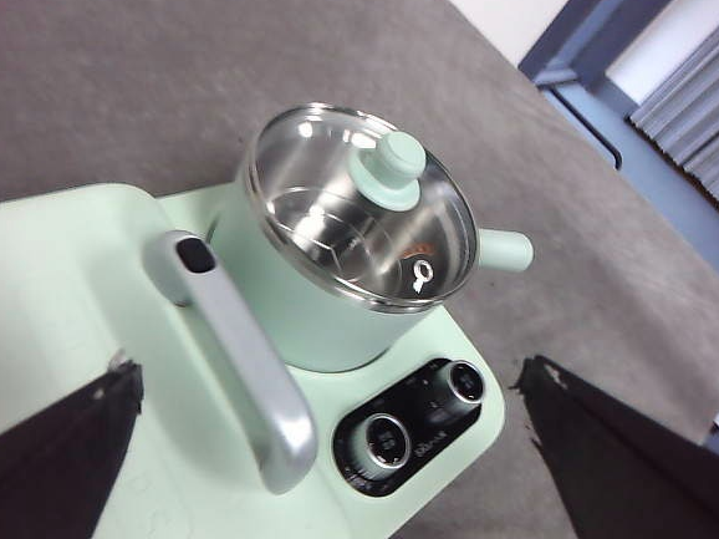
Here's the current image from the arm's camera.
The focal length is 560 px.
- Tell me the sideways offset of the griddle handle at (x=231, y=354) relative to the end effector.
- Estimate: 5.0 cm to the left.
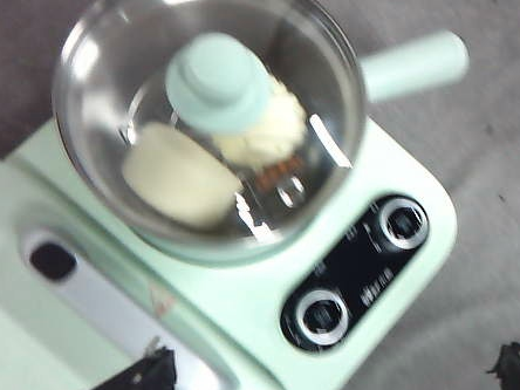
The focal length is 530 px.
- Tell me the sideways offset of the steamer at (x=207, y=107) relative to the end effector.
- Estimate: 6.2 cm to the left.
